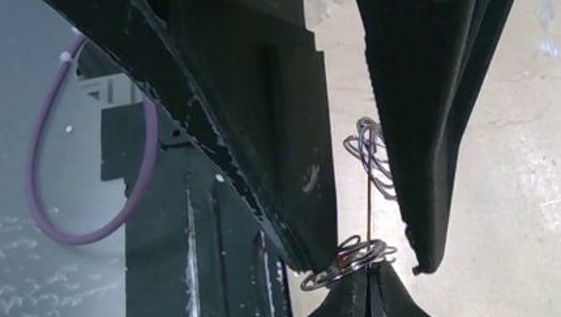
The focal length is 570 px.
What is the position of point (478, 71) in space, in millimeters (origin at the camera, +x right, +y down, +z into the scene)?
(45, -20, 123)

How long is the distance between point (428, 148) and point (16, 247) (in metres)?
0.423

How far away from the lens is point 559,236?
1.268 feet

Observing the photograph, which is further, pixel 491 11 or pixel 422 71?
pixel 491 11

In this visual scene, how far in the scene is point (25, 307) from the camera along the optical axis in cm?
43.2

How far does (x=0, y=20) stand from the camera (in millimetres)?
559

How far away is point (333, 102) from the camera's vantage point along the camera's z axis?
46.9 cm

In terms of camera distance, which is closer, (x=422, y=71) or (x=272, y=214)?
(x=422, y=71)

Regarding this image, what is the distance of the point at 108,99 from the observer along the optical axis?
0.499 meters

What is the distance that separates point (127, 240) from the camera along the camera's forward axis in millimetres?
439

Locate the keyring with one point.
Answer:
(346, 258)

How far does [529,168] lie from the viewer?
41.3cm

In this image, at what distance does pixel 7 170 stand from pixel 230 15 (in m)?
0.444

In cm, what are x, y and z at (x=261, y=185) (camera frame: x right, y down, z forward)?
(-0.3, 0.5, 10.6)

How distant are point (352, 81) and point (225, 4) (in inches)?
15.39

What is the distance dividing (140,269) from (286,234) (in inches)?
13.14

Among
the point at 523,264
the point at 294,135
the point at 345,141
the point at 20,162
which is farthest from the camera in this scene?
the point at 20,162

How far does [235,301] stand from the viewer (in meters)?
0.408
